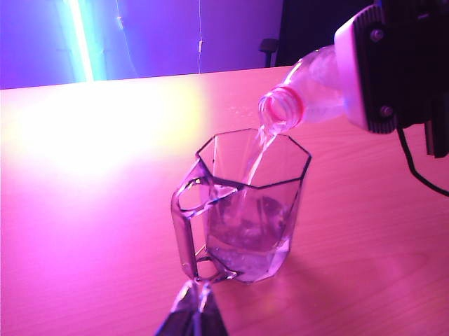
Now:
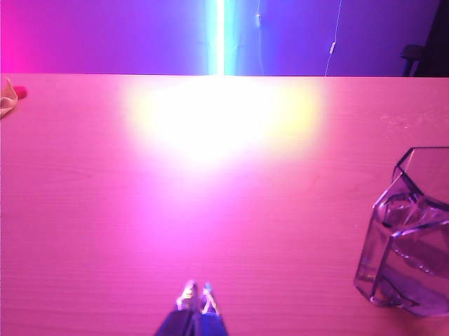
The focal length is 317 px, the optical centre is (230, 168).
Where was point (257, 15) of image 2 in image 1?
[118, 17]
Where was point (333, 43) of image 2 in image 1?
[200, 42]
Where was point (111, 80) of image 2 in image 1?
out of view
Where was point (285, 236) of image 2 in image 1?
[131, 240]
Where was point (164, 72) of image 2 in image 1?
[22, 85]
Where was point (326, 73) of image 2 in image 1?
[199, 70]
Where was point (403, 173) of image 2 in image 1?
[200, 159]
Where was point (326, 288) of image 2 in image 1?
[168, 280]
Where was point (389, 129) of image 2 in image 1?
[236, 118]
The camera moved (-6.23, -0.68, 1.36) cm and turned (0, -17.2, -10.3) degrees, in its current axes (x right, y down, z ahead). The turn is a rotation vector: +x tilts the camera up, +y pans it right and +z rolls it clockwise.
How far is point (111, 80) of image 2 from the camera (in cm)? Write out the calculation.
Same point in image 1: out of view, so can't triangulate
Depth by eye ≈ 65.9 cm
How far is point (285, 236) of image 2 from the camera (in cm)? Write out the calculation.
Same point in image 1: (131, 240)
Lens distortion: small
Corrected for the turn = (131, 240) rotated by (0, 17.2, 10.3) degrees = (218, 227)
Parallax in x = 218 - 285 = -67 px
Pixels from centre = 218 - 230 = -12 px
Depth = (focal length · move right - pixels from centre · move ahead) / parallax = (317 · (-6.23) - (-12) · 1.36) / (-67) = (-1974.91 - (-16.32)) / (-67) = -1958.59 / (-67) = 29.2 cm
